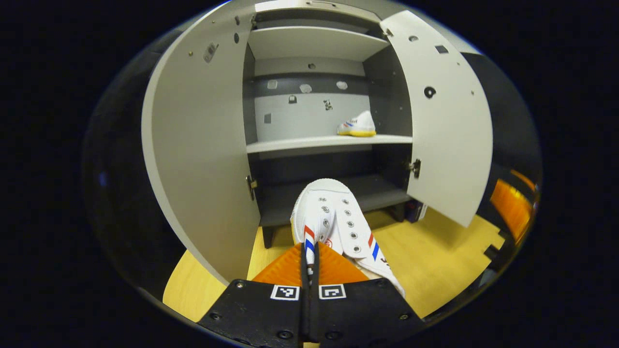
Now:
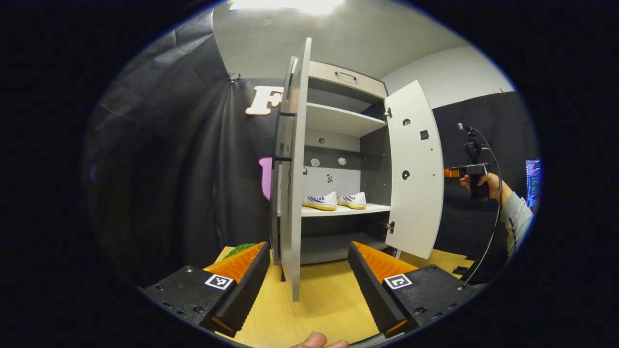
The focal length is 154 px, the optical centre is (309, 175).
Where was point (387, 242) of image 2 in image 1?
[409, 192]
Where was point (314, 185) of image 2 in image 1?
[308, 114]
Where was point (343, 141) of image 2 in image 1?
[340, 66]
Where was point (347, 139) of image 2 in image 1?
[346, 64]
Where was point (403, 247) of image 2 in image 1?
[433, 202]
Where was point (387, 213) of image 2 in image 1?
[408, 147]
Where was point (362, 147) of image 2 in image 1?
[367, 72]
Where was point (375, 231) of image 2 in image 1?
[395, 174]
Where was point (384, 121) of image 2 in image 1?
[385, 40]
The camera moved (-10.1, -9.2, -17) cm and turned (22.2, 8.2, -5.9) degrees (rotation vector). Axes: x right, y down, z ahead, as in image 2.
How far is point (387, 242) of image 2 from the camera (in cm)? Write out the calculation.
Match in image 1: (409, 192)
Lens distortion: too large to triangulate
Estimated depth: about 58.8 cm
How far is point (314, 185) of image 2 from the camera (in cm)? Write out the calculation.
Match in image 1: (308, 114)
Lens distortion: too large to triangulate
Estimated depth: about 82.8 cm
